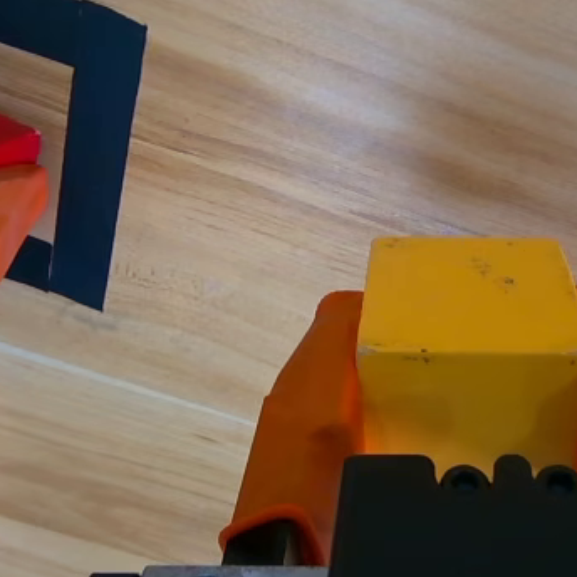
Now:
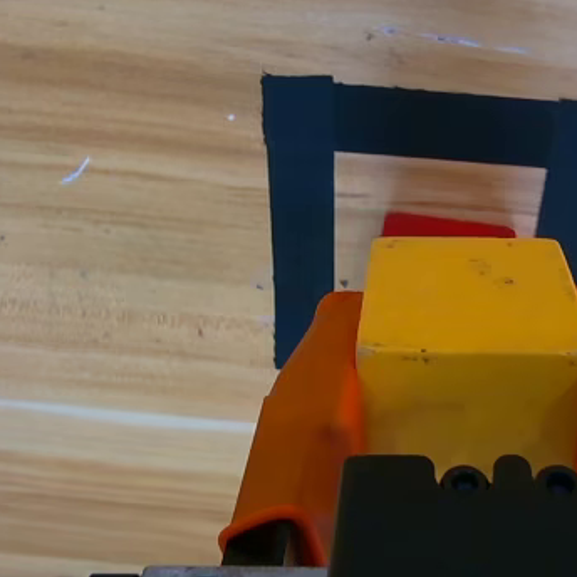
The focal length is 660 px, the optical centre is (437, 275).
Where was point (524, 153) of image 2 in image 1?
[51, 47]
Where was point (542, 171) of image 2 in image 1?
[70, 70]
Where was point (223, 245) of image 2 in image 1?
out of view
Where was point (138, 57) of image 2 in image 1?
out of view
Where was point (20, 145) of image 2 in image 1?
out of view
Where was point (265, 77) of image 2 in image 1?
out of view
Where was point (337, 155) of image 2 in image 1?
out of view
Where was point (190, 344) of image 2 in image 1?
out of view
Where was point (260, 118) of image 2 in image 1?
out of view
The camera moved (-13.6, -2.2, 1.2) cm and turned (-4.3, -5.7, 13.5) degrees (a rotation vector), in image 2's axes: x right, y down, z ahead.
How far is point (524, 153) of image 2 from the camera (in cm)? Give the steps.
Same point in image 1: (51, 47)
Lens distortion: small
With the camera's turn undone = (51, 47) rotated by (4.3, 5.7, -13.5) degrees = (81, 92)
Shift in x = 81 − 524 = -443 px
Pixels from centre = 81 − 437 = -356 px
Depth = (focal length × move right − pixels from centre × move ahead) ÷ shift = (660 × (-13.6) − (-356) × 1.2) ÷ (-443) = (-8976 − (-427.2)) ÷ (-443) = -8548.8 ÷ (-443) = 19.3 cm
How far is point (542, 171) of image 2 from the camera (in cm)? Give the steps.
Same point in image 1: (70, 70)
Lens distortion: small
With the camera's turn undone = (70, 70) rotated by (4.3, 5.7, -13.5) degrees = (103, 109)
Shift in x = 103 − 542 = -439 px
Pixels from centre = 103 − 437 = -334 px
Depth = (focal length × move right − pixels from centre × move ahead) ÷ shift = (660 × (-13.6) − (-334) × 1.2) ÷ (-439) = (-8976 − (-400.8)) ÷ (-439) = -8575.2 ÷ (-439) = 19.5 cm
